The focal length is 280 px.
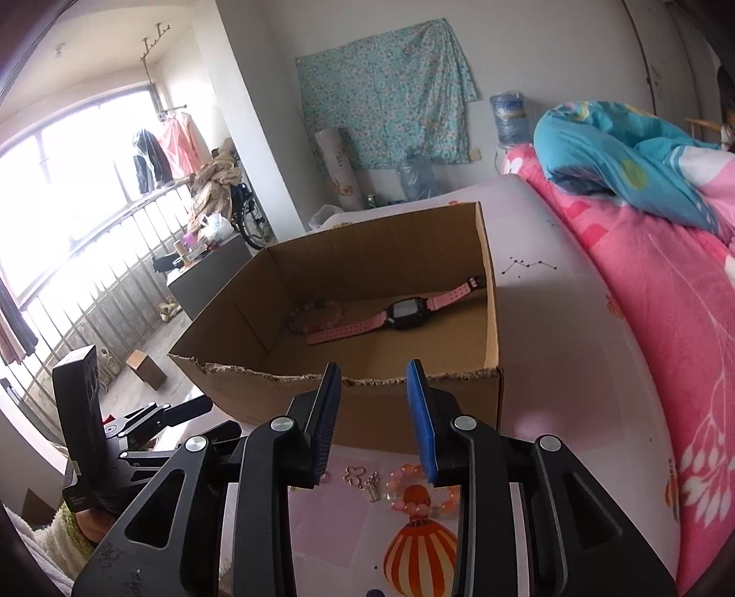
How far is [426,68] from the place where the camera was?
1.479 metres

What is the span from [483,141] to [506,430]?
7.058 ft

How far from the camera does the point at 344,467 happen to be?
8.27 inches

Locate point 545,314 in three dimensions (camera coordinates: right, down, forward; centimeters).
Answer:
(17.5, 1.3, 25.4)

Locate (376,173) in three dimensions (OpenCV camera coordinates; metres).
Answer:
(0.004, -1.035, 2.110)

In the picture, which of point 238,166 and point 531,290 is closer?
point 531,290

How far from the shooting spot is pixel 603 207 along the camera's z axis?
33.1 cm

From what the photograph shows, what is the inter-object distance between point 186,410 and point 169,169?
7.750 ft

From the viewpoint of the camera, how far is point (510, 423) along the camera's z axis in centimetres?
19.2

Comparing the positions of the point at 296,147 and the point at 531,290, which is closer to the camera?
the point at 531,290

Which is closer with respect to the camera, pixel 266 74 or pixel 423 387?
pixel 423 387

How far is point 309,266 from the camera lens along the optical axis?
391mm

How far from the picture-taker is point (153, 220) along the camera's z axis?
1.922 metres

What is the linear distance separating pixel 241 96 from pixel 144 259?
161.8 cm

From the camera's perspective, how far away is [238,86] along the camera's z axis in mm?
1308

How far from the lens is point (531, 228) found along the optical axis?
37.8 centimetres

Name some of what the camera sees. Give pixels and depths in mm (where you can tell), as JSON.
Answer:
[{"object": "small silver charm", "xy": [372, 488], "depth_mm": 187}, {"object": "pink quilt", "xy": [666, 345]}, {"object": "pink-strapped watch", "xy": [404, 315], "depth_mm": 314}, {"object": "pink bead bracelet", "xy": [423, 494]}]

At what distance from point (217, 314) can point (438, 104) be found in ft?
6.852
